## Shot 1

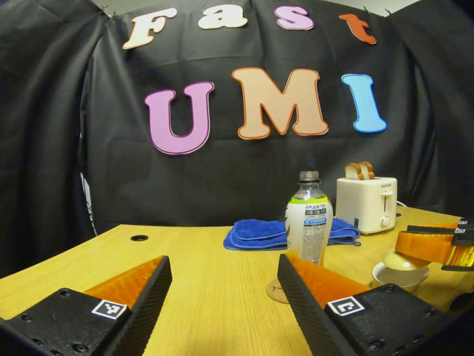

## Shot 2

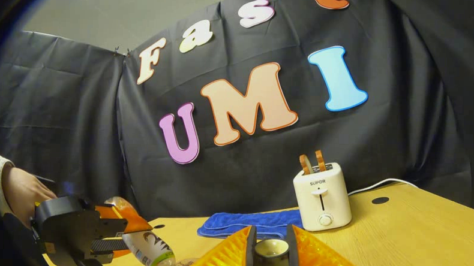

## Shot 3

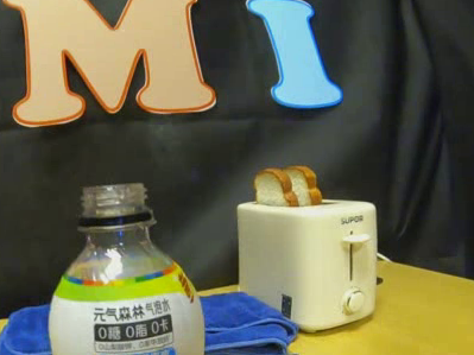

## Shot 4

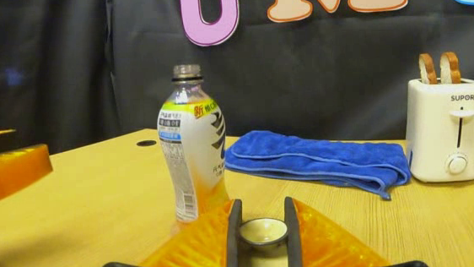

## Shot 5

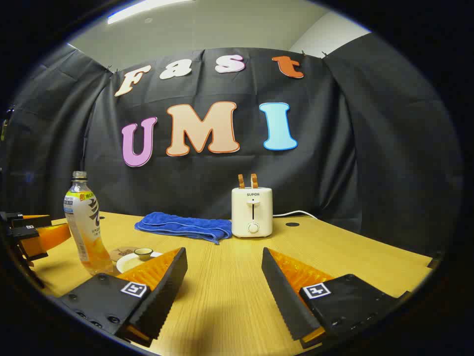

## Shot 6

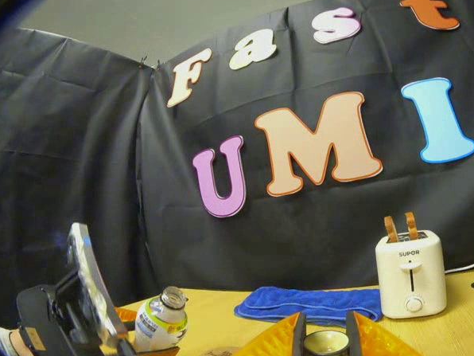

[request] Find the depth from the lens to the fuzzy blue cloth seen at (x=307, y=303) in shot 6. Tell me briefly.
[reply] 46.6 cm or so.
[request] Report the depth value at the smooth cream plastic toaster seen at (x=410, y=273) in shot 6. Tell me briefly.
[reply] Around 32.1 cm.
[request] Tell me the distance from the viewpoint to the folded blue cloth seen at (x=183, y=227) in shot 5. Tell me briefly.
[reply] Roughly 46.3 cm from the viewpoint.
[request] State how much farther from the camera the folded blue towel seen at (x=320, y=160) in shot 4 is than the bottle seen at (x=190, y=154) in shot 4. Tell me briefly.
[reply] by 20.3 cm
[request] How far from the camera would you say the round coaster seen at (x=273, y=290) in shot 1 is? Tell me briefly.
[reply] Close to 25.8 cm.
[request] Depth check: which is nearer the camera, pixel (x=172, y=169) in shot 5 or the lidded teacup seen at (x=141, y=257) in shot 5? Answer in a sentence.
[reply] That would be the lidded teacup seen at (x=141, y=257) in shot 5.
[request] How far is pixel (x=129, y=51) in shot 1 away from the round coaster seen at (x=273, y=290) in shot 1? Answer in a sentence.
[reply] I get 104.7 cm.
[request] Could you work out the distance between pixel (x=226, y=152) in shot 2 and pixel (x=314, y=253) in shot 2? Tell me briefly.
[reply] roughly 76.3 cm
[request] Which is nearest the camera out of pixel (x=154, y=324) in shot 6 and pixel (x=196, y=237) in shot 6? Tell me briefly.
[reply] Pixel (x=154, y=324) in shot 6.
